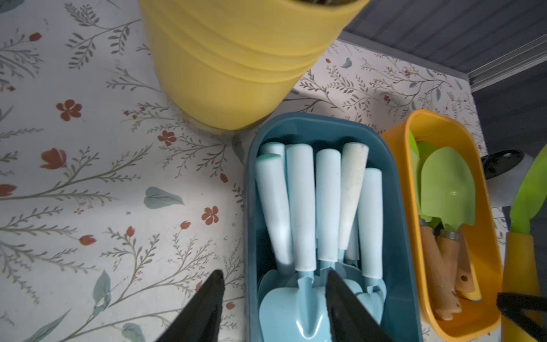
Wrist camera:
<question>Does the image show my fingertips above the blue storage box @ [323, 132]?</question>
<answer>No.</answer>
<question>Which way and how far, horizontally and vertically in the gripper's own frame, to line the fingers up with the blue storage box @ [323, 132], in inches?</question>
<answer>2.0 inches to the right; 1.3 inches up.</answer>
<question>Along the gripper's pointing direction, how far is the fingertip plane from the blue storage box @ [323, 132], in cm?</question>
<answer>12.8 centimeters.</answer>
